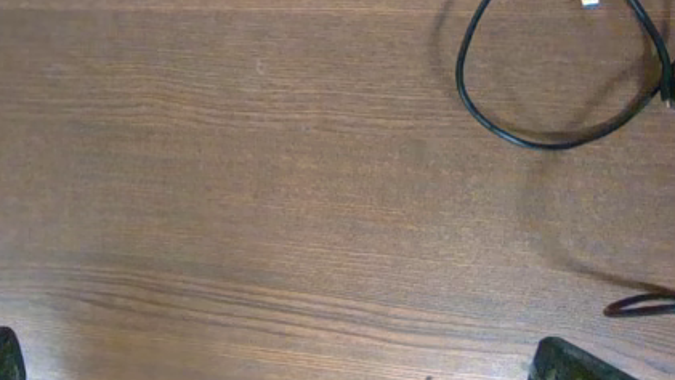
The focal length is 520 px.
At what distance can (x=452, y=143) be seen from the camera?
0.44 metres

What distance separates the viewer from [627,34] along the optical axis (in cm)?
43.9

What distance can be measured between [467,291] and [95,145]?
0.34 metres

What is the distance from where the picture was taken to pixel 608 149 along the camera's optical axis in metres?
0.43

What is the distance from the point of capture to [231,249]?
1.431 feet

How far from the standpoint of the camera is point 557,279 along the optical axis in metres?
0.43

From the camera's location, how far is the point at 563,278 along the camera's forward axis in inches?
16.89

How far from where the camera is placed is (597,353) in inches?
16.73

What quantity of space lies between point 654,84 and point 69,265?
0.51 m

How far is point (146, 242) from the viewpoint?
0.44m

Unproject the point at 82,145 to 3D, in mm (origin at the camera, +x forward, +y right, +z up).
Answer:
(445, -229, 40)

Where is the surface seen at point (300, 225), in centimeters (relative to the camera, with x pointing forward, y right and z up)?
(43.6, -3.2, -2.9)

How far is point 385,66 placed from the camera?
17.41 inches

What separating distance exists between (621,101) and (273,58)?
0.930ft

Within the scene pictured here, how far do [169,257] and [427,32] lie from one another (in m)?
0.29

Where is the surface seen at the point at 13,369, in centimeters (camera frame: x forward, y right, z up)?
(8.8, -5.8, -3.2)

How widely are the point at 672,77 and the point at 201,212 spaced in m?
0.39

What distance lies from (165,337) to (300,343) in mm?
115
